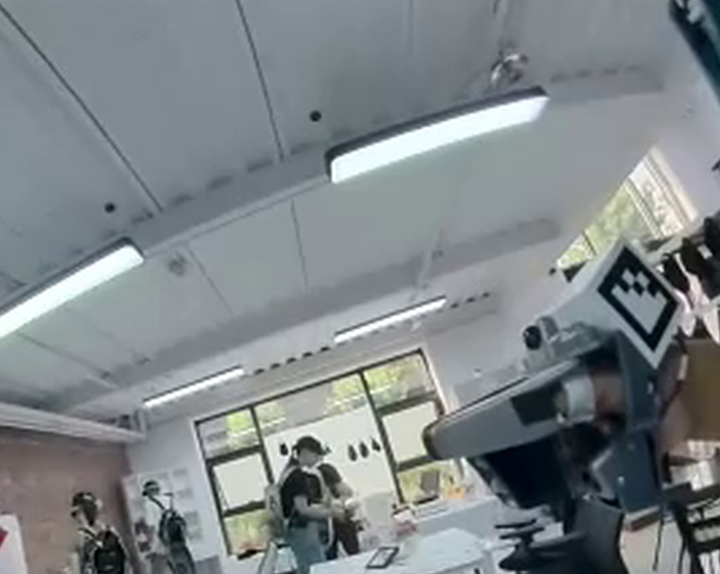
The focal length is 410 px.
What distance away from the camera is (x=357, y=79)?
208.6cm

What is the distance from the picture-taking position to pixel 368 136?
6.430 feet

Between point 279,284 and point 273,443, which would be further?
point 273,443

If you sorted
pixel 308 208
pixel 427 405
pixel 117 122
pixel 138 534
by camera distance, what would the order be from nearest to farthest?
1. pixel 117 122
2. pixel 308 208
3. pixel 138 534
4. pixel 427 405

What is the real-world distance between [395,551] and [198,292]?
91.11 inches

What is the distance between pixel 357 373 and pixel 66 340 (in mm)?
3767

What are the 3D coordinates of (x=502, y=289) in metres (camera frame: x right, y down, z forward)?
(2.030, -0.015, 6.345)

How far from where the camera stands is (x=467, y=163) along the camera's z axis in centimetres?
311.8

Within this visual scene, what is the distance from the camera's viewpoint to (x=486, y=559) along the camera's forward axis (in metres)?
1.476

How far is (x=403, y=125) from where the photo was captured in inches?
78.06

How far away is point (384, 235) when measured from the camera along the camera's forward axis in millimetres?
3555

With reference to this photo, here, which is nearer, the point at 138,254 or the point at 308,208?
the point at 138,254

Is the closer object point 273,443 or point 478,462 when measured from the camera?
point 478,462

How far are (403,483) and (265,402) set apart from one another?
2114 mm

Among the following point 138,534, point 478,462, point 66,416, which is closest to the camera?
point 478,462

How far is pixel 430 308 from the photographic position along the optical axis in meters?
4.380

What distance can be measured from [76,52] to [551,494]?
70.82 inches

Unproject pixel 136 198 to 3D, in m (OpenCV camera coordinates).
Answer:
(-1.108, -0.532, 1.990)

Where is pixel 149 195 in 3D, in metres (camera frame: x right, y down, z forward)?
(-1.044, -0.541, 2.024)

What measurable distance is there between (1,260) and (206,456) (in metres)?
3.831

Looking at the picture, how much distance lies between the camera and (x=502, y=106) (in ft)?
6.770

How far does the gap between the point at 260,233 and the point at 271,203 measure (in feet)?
2.053

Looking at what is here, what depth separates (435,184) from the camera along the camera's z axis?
10.488 ft
